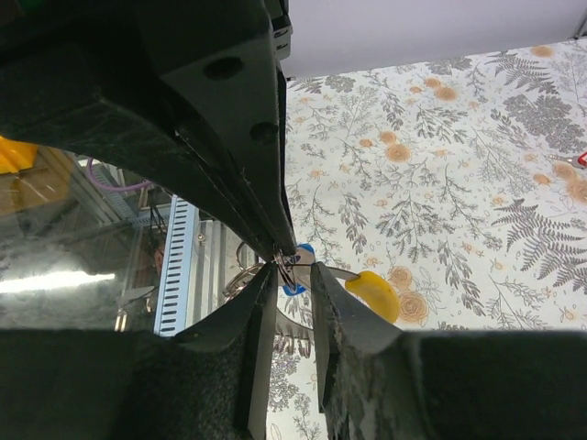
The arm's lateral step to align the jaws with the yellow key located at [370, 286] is 1.5 inches right.
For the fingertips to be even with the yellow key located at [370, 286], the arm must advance 0.4 inches.
